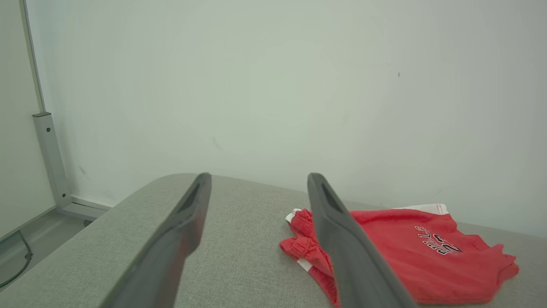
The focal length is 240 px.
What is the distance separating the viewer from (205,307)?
21.6 cm

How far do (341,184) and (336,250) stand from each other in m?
0.542

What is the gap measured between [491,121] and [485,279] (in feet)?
1.331

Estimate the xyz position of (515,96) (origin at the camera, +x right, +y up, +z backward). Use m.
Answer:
(0.485, 0.115, -0.497)

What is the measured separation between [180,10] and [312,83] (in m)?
0.328

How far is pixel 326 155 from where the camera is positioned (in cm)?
57.8

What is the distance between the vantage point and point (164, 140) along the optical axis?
61.9 centimetres

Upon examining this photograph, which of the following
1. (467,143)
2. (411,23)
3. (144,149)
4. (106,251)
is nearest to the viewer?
(106,251)

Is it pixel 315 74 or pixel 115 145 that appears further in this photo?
pixel 115 145

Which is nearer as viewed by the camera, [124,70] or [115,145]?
[124,70]

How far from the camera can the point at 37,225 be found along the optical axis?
628 mm

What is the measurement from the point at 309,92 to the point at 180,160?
1.217 ft

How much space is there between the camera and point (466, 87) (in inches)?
19.74

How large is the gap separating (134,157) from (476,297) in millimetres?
727

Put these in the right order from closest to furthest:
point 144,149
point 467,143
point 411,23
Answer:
point 411,23
point 467,143
point 144,149

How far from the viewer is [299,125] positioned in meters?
0.563

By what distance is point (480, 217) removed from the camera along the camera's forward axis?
586mm

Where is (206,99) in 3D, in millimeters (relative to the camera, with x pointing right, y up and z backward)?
(-160, 130, -569)

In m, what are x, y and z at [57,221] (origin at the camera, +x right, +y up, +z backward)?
(-0.668, -0.210, -0.684)

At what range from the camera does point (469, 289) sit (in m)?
0.236

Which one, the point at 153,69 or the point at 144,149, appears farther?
the point at 144,149

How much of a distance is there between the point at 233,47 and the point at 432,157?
0.500 metres

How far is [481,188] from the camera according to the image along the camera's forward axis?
563mm
